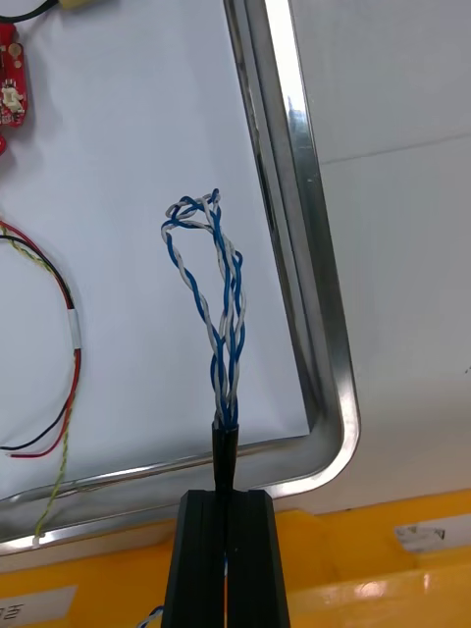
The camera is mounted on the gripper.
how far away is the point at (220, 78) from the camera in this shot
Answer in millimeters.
199 millimeters

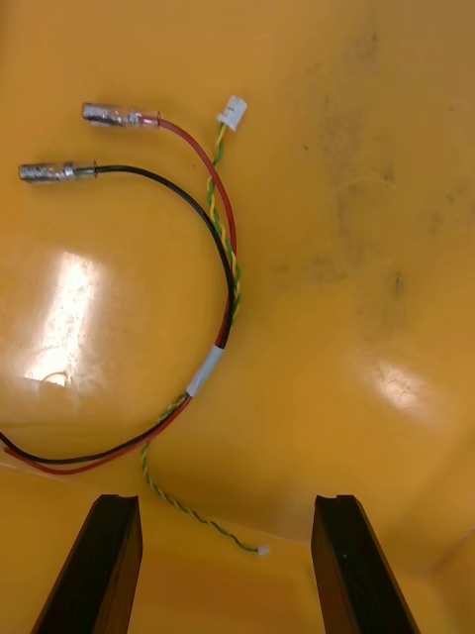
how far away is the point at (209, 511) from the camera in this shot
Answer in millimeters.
183 millimeters

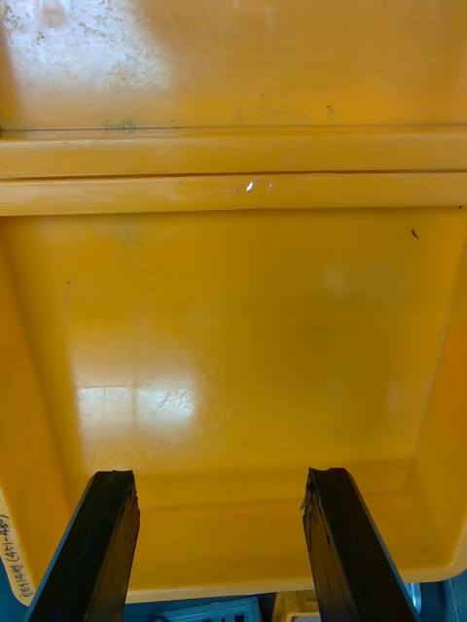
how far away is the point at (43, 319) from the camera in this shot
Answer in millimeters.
259 millimeters

